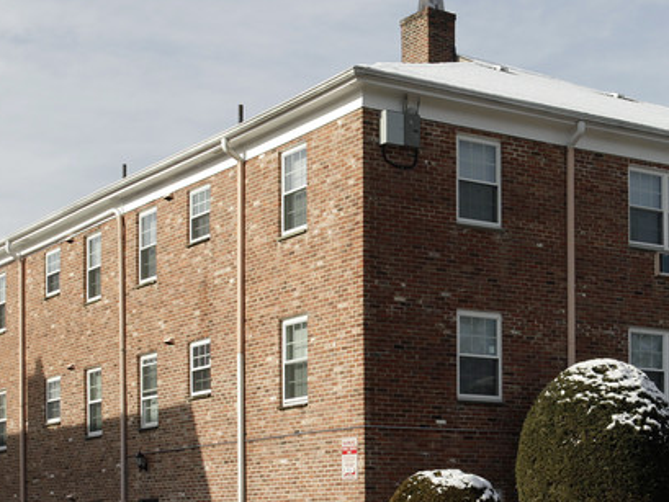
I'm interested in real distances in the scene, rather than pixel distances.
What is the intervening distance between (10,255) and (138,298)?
295 inches

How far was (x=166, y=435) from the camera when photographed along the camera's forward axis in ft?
92.4

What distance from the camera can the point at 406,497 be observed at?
2083cm

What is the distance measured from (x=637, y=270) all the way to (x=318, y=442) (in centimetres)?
600

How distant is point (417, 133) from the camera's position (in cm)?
2274

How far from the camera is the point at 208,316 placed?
2682cm

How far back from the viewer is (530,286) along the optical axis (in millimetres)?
23632

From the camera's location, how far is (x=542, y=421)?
21818 mm

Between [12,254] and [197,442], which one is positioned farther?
[12,254]

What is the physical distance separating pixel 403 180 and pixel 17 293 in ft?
51.6

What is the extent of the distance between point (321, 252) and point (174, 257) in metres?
5.76

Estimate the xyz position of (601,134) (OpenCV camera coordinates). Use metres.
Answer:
(4.26, -1.87, 24.62)

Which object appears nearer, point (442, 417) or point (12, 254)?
point (442, 417)

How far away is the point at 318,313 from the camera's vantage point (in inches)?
915

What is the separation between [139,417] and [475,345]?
8.71 metres

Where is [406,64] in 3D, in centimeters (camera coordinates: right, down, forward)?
(125, -321, 2690)

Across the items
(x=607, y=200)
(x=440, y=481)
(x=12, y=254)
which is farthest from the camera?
(x=12, y=254)

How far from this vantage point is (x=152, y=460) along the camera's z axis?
2866cm

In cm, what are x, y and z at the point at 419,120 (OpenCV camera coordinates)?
(126, -192, 2291)

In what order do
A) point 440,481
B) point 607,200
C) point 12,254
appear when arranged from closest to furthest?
point 440,481 → point 607,200 → point 12,254

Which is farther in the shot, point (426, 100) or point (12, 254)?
point (12, 254)

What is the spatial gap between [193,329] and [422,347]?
604 centimetres

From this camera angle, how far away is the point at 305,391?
23.5m
